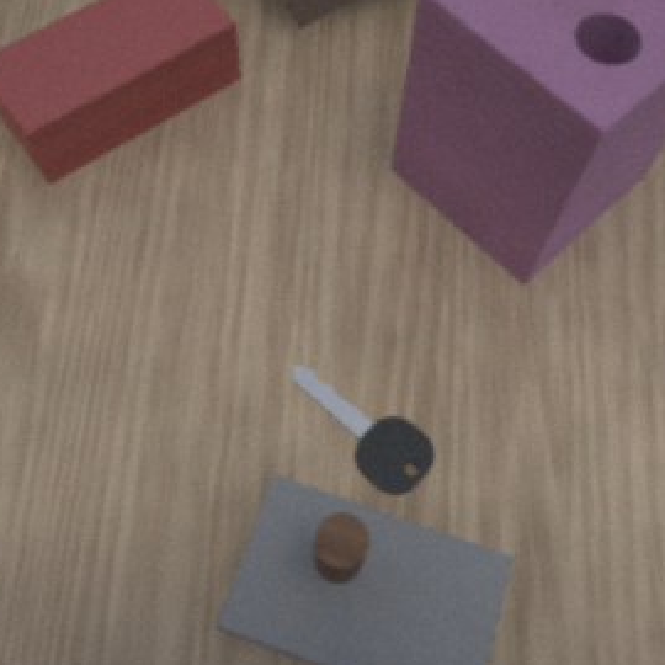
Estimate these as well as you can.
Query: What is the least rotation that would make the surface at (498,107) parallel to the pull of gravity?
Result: 0 degrees
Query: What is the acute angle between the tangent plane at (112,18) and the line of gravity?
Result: 90 degrees
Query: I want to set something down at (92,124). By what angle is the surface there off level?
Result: 90 degrees
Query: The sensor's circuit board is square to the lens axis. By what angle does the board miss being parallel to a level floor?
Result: 26 degrees
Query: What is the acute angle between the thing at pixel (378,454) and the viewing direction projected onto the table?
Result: 51 degrees
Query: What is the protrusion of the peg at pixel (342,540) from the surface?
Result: 27 millimetres
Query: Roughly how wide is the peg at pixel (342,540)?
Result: 14 millimetres
